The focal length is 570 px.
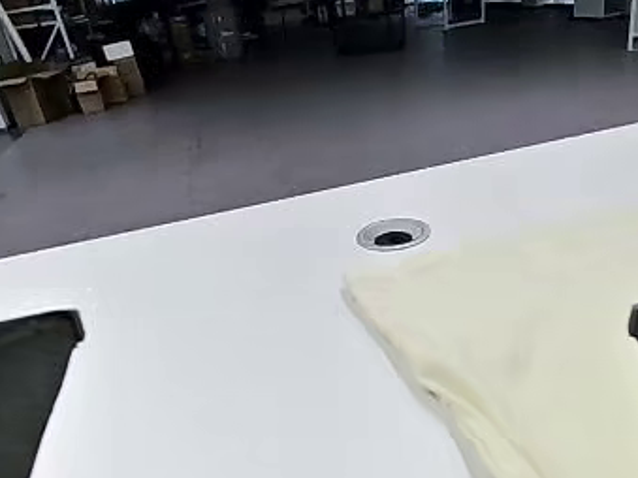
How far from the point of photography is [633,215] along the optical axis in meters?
0.47

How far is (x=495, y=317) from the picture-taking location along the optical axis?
0.36m

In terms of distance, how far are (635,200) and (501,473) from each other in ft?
1.21

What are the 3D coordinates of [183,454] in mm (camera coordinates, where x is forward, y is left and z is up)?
(295, 70, -112)

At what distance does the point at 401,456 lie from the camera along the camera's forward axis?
0.26 m

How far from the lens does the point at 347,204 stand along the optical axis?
2.110ft

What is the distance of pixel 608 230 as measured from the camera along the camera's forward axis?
45.5 centimetres

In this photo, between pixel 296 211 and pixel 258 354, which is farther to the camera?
pixel 296 211

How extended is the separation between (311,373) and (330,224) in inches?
10.11

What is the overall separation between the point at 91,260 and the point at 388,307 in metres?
0.34

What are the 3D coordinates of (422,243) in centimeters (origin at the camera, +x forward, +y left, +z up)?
(49.8, -9.1, -0.4)

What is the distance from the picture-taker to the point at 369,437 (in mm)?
277

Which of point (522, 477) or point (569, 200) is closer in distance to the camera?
point (522, 477)

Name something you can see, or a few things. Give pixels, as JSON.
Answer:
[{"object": "shirt", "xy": [588, 345]}]

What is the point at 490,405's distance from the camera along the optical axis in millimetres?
277

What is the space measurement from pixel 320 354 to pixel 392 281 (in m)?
0.10

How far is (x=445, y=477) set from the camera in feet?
0.79
